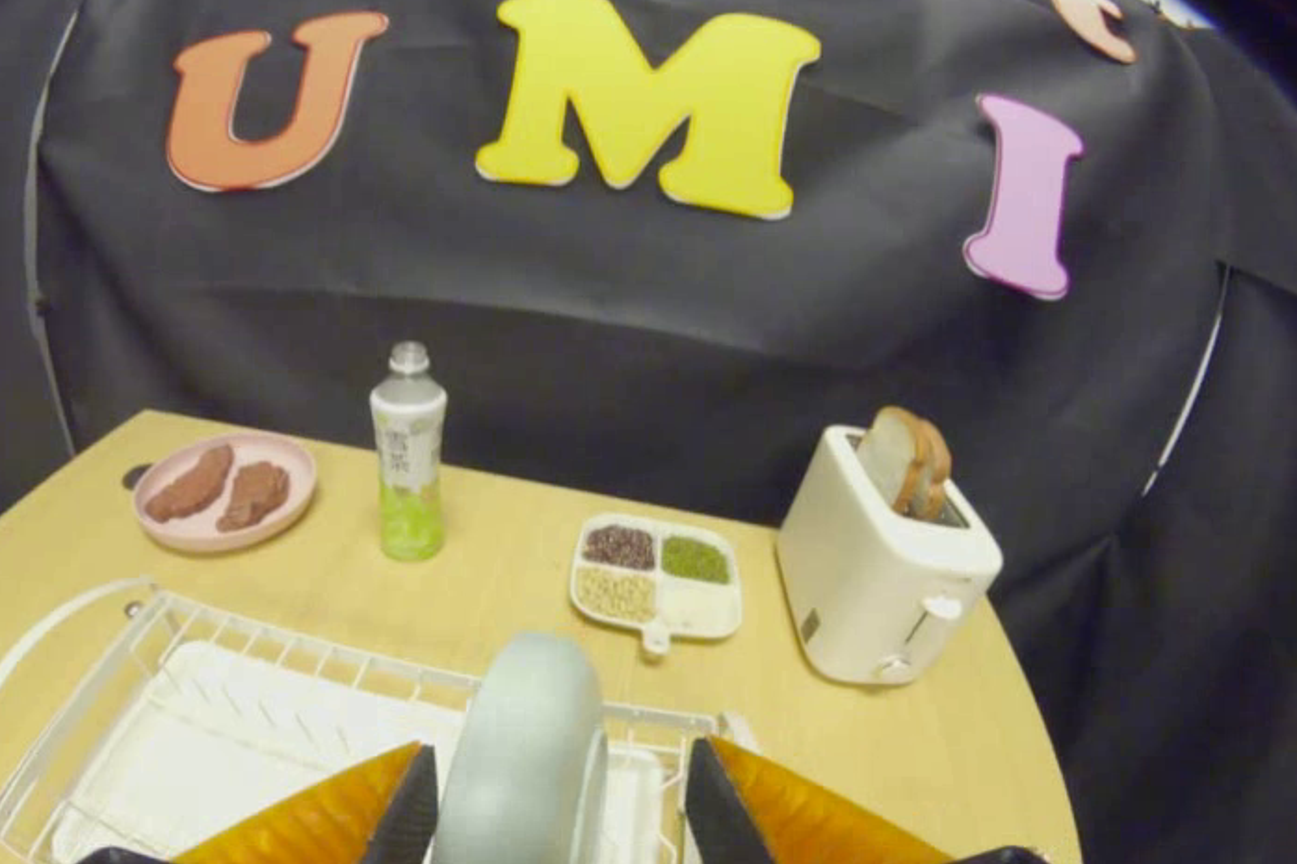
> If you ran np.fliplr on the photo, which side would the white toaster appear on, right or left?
left
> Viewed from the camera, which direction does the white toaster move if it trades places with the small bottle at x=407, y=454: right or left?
left
